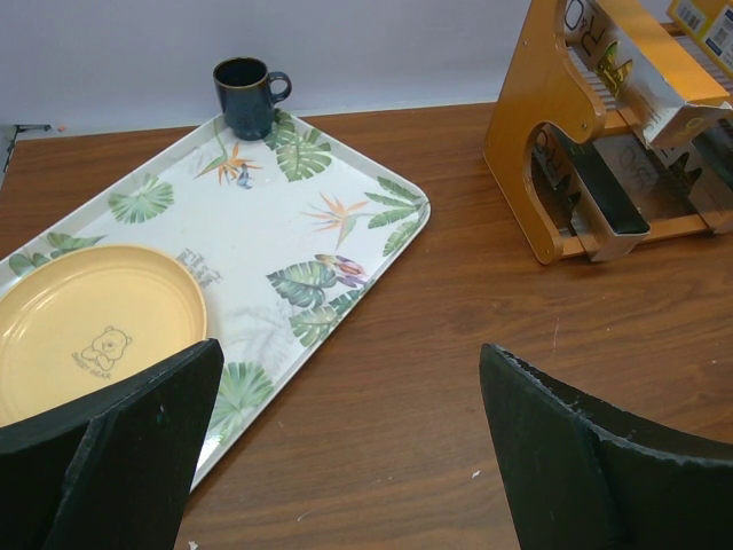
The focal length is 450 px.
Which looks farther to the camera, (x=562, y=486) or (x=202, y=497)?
(x=202, y=497)

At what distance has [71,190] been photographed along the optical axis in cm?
51.4

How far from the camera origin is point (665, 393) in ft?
1.387

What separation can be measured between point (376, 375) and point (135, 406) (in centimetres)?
33.3

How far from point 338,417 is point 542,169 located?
0.375 meters

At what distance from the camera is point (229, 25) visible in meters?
0.523

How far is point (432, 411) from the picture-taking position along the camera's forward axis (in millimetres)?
402

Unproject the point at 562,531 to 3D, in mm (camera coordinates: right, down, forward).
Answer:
(36, 49, 85)

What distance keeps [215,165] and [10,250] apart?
0.232 m

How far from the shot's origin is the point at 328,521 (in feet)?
1.153

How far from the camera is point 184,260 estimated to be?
46.3 cm

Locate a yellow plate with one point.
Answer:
[93, 332]

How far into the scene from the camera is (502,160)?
0.531 metres

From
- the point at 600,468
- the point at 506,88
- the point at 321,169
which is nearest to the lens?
the point at 600,468

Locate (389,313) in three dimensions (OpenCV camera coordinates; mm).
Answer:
(16, 35, 452)

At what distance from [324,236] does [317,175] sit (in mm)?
93

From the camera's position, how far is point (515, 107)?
48.3cm

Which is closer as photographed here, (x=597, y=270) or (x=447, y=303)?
(x=447, y=303)
